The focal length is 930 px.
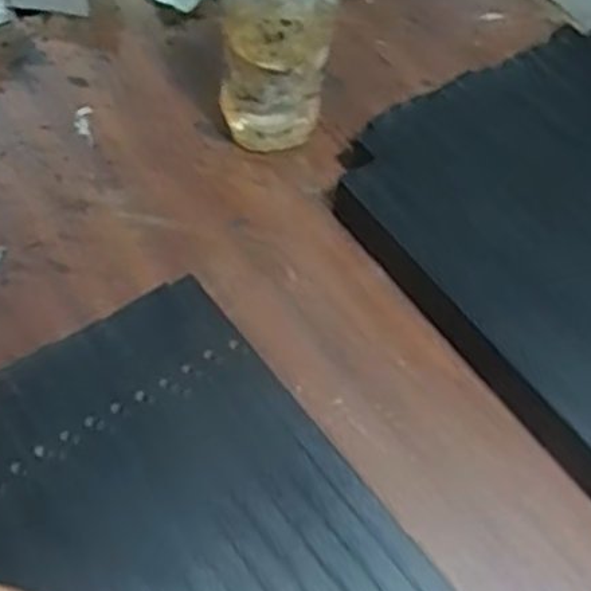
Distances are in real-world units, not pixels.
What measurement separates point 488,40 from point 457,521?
374 millimetres

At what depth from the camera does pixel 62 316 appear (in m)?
0.59

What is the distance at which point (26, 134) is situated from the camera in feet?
2.15

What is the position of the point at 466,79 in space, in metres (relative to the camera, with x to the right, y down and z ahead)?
(0.117, -0.150, 0.639)

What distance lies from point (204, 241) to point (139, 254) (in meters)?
0.04

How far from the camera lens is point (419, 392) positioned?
1.908 ft

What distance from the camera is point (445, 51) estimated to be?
721 mm

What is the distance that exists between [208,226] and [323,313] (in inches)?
3.90

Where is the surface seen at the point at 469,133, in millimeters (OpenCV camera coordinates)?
(112, -106, 604)

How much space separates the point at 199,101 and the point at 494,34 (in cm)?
24.1

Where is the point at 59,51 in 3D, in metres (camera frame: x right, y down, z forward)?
(-0.181, -0.187, 0.692)

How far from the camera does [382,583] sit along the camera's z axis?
1.599 feet

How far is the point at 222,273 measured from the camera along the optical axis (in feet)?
2.01

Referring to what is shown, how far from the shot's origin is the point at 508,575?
0.54 metres

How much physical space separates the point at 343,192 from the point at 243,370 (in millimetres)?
154

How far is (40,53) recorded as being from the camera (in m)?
0.69

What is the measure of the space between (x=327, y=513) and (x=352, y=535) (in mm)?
17

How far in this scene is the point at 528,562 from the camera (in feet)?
1.77
